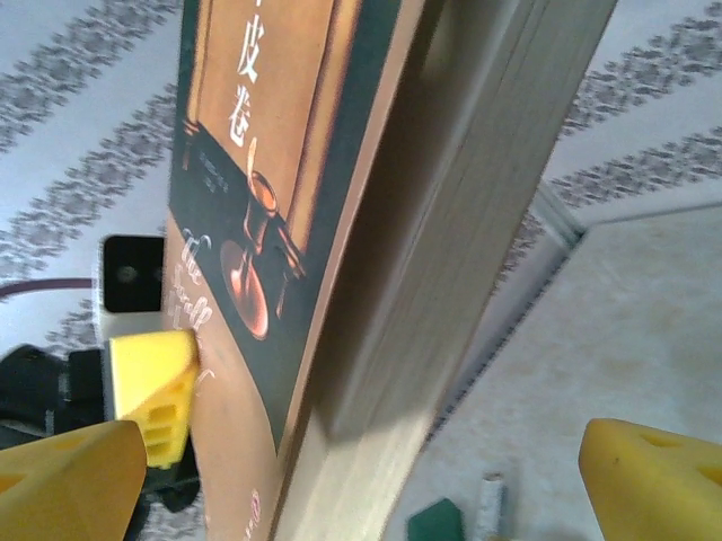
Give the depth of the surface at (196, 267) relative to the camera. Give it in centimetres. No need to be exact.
16 cm
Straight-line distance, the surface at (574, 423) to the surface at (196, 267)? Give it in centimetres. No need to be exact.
48 cm
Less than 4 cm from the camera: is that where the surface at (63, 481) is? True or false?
False
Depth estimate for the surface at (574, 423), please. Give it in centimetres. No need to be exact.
50 cm
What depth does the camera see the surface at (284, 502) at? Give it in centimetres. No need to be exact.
10 cm
